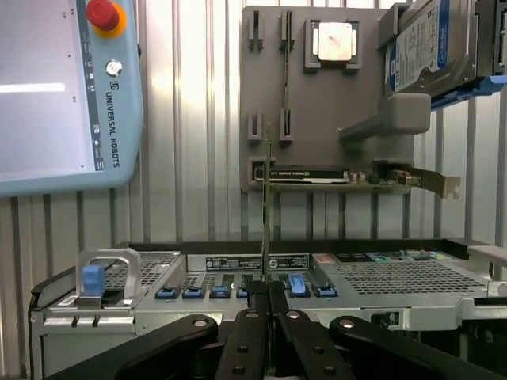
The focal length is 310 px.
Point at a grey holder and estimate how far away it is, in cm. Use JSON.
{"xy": [127, 255], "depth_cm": 24.5}
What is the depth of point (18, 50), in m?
0.33
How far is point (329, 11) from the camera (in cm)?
36.4
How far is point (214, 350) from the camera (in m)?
0.10
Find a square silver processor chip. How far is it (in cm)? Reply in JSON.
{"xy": [335, 35], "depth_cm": 35.0}
